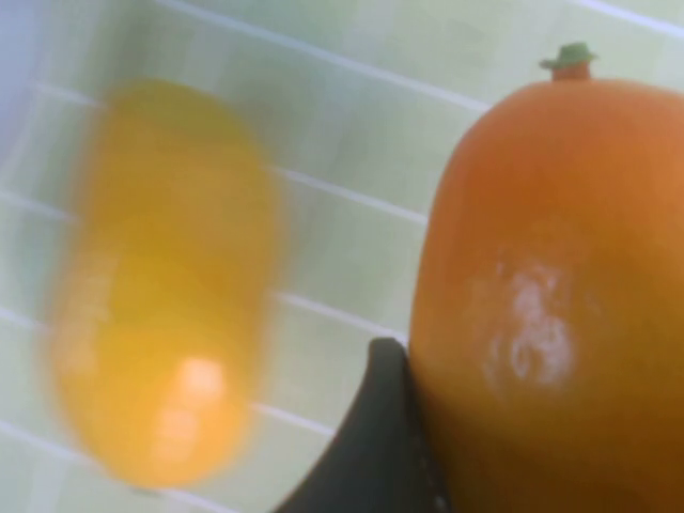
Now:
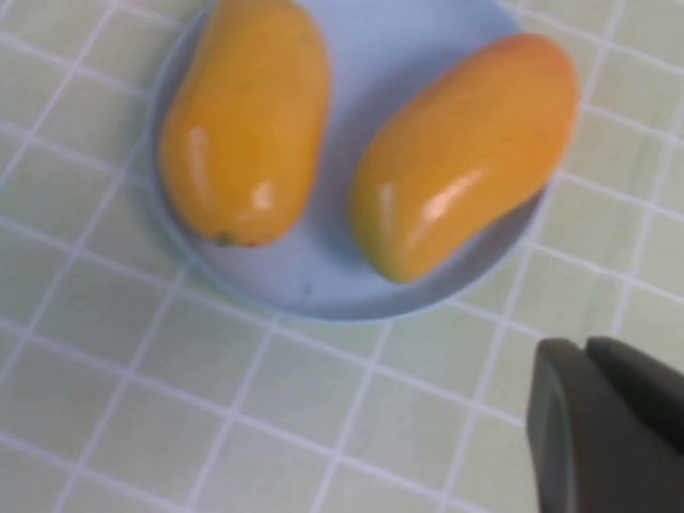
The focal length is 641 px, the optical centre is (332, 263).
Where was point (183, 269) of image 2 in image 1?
out of view
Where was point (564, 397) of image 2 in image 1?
on the gripper
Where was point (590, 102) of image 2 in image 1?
out of view
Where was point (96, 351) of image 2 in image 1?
out of view
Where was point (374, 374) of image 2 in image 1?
out of view
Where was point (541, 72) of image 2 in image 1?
out of view
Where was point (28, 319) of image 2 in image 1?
out of view
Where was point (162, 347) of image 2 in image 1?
out of view
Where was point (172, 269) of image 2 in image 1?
out of view
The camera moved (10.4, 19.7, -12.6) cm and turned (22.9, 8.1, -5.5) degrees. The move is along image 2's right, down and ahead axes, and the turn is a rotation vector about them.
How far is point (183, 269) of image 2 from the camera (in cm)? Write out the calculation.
Same point in image 1: out of view, so can't triangulate
Depth: about 29.3 cm
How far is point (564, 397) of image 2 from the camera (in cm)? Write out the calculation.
Same point in image 1: it moves with the camera, so can't triangulate
Depth: about 9.7 cm
